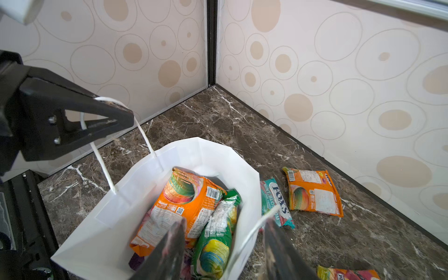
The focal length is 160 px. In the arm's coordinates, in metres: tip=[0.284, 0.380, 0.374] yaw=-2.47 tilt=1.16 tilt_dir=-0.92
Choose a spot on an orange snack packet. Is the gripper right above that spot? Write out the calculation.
Orange snack packet: at (181, 201)
Where the gripper would land: (214, 259)
Error right in the picture ~ -0.063 m
Error up in the picture ~ 0.081 m
Picture right, in the arm's axes = (cos(yaw), sin(yaw)) = (cos(-2.47), sin(-2.47)) = (-0.783, -0.622)
Picture up, in the arm's axes = (-sin(yaw), cos(yaw)) = (0.622, -0.783)
Move = error right * picture right + error up * picture up = -0.063 * (-0.783, -0.622) + 0.081 * (0.622, -0.783) = (0.100, -0.024) m
Goal = tip + move = (0.284, 0.380) + (0.100, -0.024) = (0.384, 0.356) m
Distance to move = sqrt(0.100**2 + (-0.024)**2) = 0.103 m
Lined up (within 0.02 m)? 0.103 >= 0.02, so no
